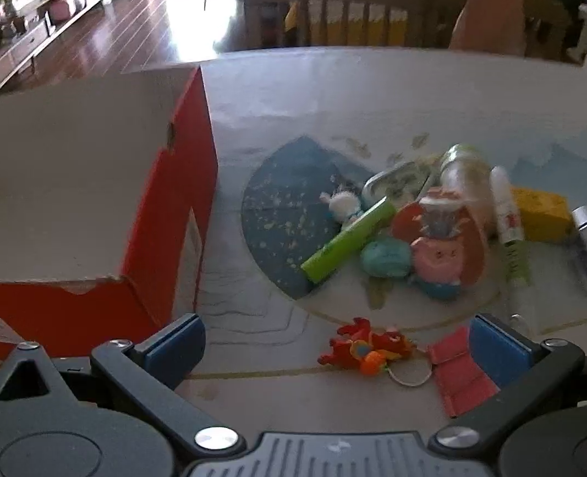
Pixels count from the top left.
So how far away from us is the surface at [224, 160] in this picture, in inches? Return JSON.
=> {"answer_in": 15.4}
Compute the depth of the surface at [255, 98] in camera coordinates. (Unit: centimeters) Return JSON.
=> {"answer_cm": 46.9}
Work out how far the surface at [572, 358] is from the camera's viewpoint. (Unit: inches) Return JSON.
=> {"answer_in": 3.0}
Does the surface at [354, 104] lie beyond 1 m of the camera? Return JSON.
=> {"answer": false}
